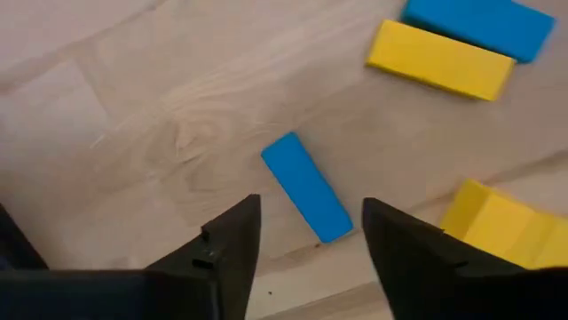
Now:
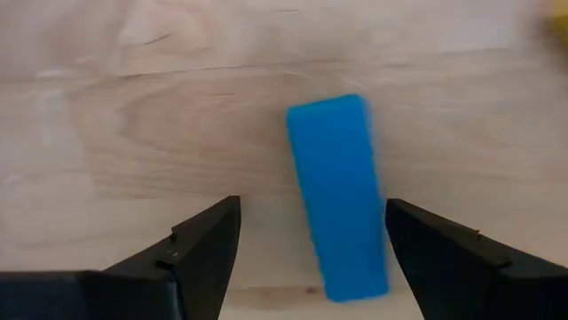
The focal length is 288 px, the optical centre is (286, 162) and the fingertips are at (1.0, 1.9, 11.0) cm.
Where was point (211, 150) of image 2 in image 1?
[234, 183]
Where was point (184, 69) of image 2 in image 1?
[208, 149]
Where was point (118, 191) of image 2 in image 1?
[197, 220]
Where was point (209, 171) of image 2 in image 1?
[237, 194]
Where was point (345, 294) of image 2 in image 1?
[329, 236]
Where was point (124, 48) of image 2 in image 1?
[179, 150]
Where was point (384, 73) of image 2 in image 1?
[302, 115]
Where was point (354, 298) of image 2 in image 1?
[335, 236]
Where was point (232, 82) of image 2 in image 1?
[232, 147]
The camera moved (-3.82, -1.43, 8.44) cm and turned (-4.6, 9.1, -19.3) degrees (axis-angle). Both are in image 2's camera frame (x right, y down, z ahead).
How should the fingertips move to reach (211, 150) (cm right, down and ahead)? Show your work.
Match in image 1: (234, 183)
Lens distortion: small
With the camera's turn undone = (234, 183) rotated by (4.6, -9.1, 19.3) degrees = (185, 134)
Disparity in x = 185 - 211 = -26 px
Pixels from centre = 185 - 286 = -101 px
Depth = (focal length * move right - pixels from centre * move ahead) / disparity = (288 * (-3.82) - (-101) * 8.44) / (-26) = (-1100.16 - (-852.44)) / (-26) = -247.72 / (-26) = 9.5 cm
Right of the camera = (x - centre x) * depth / focal length = (211 - 286) * 9.5 / 288 = -2.5 cm
Down from the camera = (y - centre y) * depth / focal length = (150 - 162) * 9.5 / 288 = -0.4 cm
Offset = (right, down, depth) - fingertips = (-2.5, -0.4, 9.5) - (1.0, 1.9, 11.0) = (-3.5, -2.3, -1.5) cm
Would closing now pinch that exact spot? no
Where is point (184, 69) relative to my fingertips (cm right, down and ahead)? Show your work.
Match in image 1: (208, 149)
Lens distortion: small
With the camera's turn undone = (208, 149) rotated by (4.6, -9.1, 19.3) degrees = (169, 90)
Disparity in y = 90 - 69 = 21 px
Pixels from centre = 90 - 162 = -72 px
Depth = (focal length * move down - pixels from centre * move ahead) / disparity = (288 * (-1.43) - (-72) * 8.44) / 21 = (-411.84 - (-607.68)) / 21 = 195.84 / 21 = 9.3 cm
Right of the camera = (x - centre x) * depth / focal length = (184 - 286) * 9.3 / 288 = -3.3 cm
Down from the camera = (y - centre y) * depth / focal length = (69 - 162) * 9.3 / 288 = -3.0 cm
Offset = (right, down, depth) - fingertips = (-3.3, -3.0, 9.3) - (1.0, 1.9, 11.0) = (-4.3, -4.9, -1.7) cm
Would closing now pinch that exact spot? no
